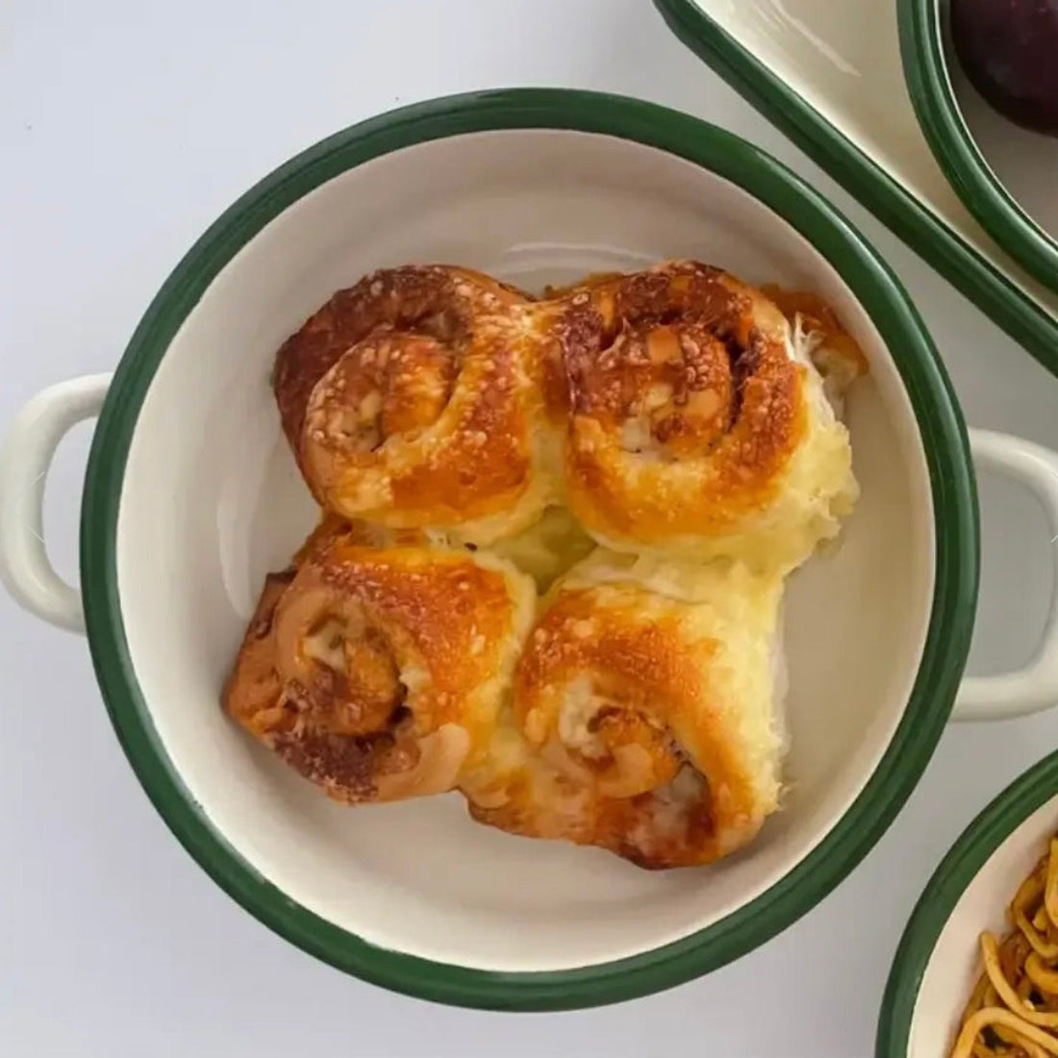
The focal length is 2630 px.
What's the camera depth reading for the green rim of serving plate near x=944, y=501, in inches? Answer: The green rim of serving plate near x=944, y=501 sits about 22.7 inches away.
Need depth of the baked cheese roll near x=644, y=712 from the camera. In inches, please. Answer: The camera is 23.1 inches from the baked cheese roll near x=644, y=712.
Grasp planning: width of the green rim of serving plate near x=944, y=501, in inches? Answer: Just about 8.1 inches.
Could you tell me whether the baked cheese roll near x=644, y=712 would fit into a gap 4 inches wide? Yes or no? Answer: Yes.
